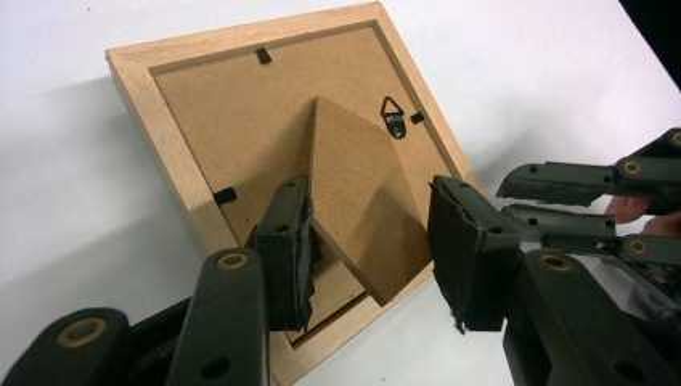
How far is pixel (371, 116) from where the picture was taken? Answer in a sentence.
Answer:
Seen from the camera, pixel (371, 116) lies at a depth of 0.152 metres.
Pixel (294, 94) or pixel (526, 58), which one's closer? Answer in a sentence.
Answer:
Of pixel (526, 58) and pixel (294, 94), the camera is closer to pixel (294, 94).
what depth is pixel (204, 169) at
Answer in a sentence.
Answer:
Pixel (204, 169) has a depth from the camera of 0.117 metres.
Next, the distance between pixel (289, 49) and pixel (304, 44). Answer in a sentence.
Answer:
Between pixel (289, 49) and pixel (304, 44), the distance is 0.008 metres.
